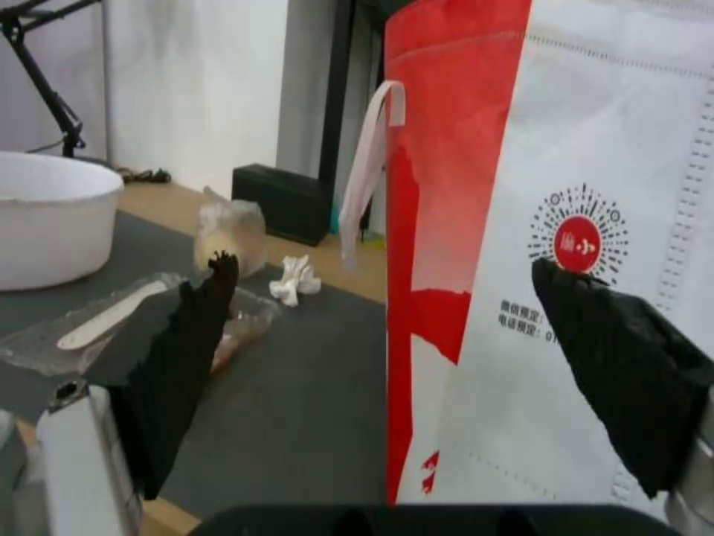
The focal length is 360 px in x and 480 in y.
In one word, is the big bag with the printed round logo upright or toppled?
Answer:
Upright
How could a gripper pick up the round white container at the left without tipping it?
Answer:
Pinch its rim and lift it level.
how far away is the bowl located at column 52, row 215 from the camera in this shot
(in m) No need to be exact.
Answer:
The camera is 0.43m from the bowl located at column 52, row 215.
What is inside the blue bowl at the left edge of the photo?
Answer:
The bowl is white, not blue.
